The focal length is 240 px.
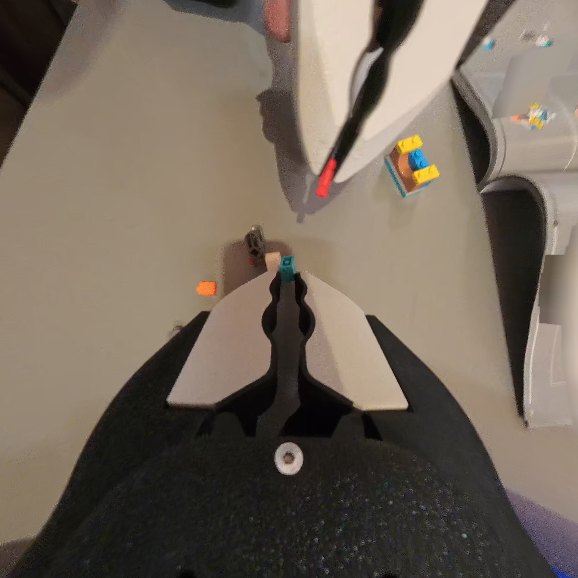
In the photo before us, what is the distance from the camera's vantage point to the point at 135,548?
0.039 metres

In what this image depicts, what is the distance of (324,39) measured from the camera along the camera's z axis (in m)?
0.077

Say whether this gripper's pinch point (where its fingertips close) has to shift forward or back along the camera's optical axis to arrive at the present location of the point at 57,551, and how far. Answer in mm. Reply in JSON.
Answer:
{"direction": "back", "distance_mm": 104}

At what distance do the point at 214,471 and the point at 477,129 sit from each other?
272 mm

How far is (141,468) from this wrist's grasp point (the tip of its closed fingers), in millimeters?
110

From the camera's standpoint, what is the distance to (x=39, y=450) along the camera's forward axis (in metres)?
0.140

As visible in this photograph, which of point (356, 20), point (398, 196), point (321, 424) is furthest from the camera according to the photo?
point (398, 196)

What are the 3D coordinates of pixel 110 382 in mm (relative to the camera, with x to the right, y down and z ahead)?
(-109, 57, 147)

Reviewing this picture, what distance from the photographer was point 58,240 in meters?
0.157

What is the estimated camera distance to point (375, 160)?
18.3 centimetres

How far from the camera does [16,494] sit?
13.6 centimetres

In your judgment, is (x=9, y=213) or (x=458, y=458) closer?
(x=458, y=458)

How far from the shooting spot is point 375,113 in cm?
9.0

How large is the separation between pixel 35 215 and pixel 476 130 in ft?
1.067

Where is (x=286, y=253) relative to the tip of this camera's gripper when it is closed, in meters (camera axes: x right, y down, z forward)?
(-0.001, -0.016, 0.023)

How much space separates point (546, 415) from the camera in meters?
0.159

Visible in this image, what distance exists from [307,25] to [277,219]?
0.101m

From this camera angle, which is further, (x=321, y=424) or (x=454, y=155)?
(x=454, y=155)

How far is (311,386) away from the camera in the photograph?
0.070 m

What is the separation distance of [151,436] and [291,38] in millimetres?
131

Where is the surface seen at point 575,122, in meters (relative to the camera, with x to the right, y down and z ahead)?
(0.202, -0.118, 0.171)

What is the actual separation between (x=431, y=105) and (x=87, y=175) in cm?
26.2

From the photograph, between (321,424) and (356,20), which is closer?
(356,20)

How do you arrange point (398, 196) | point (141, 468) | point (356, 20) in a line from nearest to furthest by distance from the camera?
point (141, 468)
point (356, 20)
point (398, 196)

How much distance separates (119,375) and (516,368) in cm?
26.0

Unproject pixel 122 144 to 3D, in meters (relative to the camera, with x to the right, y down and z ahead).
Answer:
(-0.116, -0.101, 0.170)

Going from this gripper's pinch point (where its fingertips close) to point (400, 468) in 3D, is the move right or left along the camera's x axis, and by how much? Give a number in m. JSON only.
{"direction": "right", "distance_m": 0.023}
